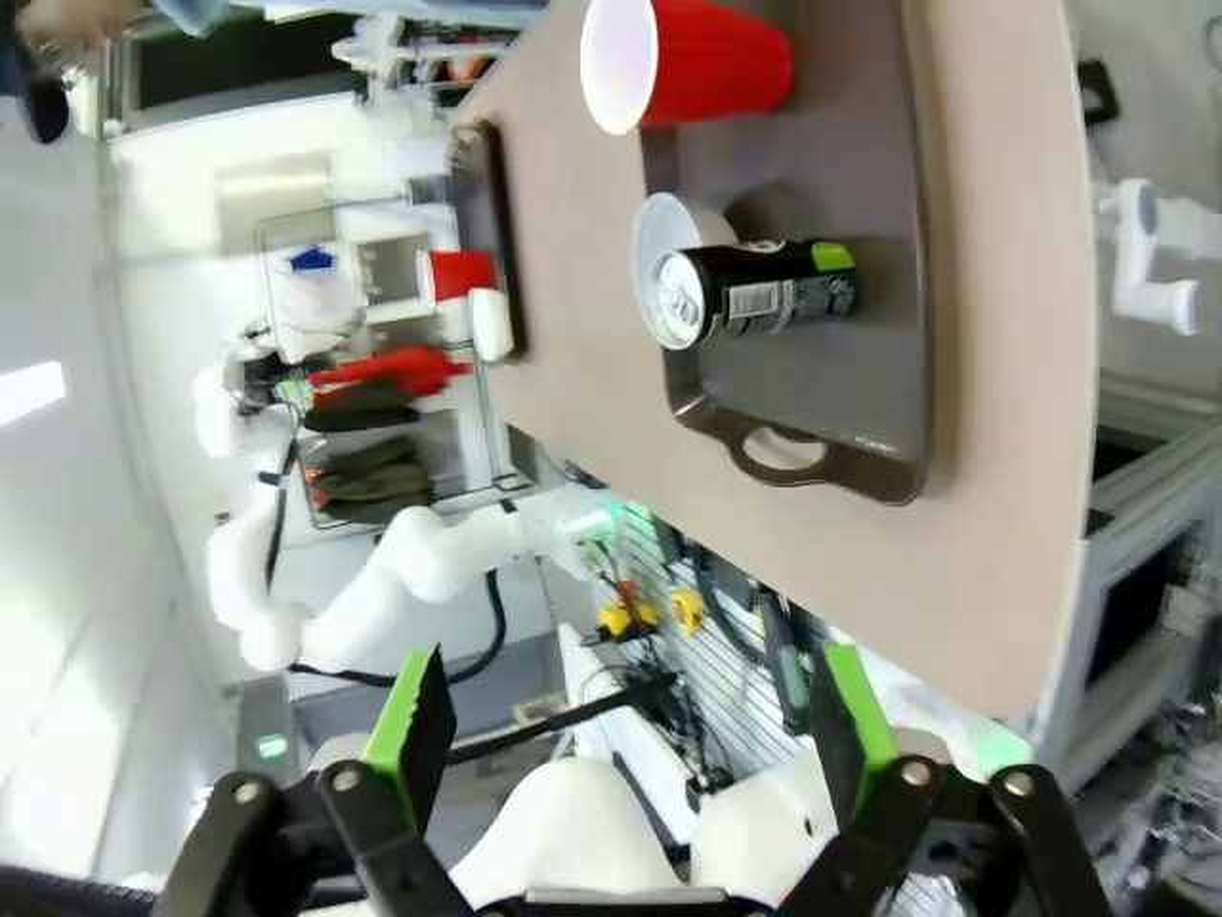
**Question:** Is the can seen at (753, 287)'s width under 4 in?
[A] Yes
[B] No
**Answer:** A

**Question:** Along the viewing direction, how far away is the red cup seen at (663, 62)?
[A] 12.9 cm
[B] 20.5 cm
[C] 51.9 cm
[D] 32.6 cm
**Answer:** D

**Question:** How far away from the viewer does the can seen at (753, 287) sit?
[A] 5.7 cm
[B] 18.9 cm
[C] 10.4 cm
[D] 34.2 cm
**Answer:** D

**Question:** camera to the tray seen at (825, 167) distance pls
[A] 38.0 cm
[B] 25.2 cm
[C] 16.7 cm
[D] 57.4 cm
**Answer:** A

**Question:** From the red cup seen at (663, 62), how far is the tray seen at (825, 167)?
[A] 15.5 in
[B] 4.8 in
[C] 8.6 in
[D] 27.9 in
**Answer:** B

